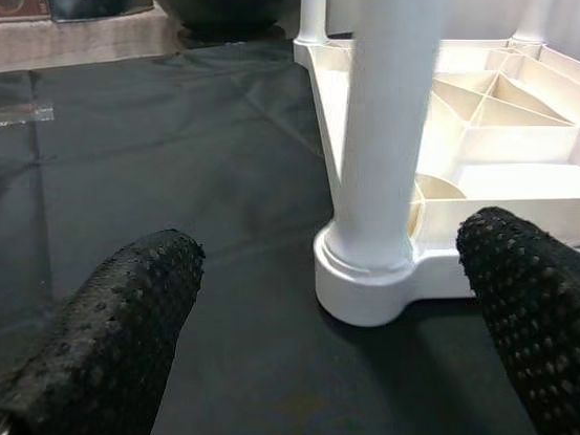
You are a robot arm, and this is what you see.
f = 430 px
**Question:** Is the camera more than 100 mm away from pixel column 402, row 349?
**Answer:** Yep

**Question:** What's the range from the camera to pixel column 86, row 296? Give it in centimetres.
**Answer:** 6.9 cm

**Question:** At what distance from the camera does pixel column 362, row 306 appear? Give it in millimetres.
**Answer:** 225 mm

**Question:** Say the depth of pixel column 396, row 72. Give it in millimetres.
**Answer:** 170 mm

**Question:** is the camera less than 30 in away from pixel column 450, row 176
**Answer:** Yep

